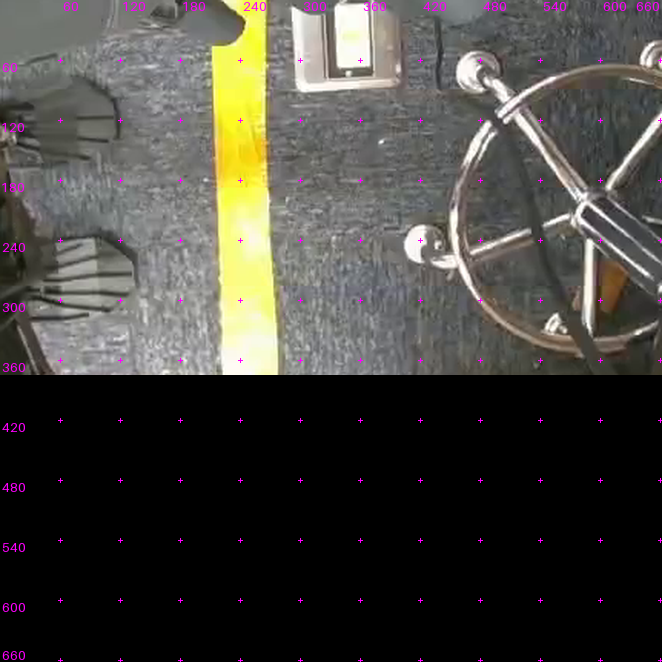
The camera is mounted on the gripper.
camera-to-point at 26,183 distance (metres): 0.750
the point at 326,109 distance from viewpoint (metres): 0.747
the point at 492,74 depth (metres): 0.722
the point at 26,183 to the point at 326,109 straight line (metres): 0.349
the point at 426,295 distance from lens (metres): 0.812
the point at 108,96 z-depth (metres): 0.731
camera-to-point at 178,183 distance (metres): 0.760
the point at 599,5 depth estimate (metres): 0.724
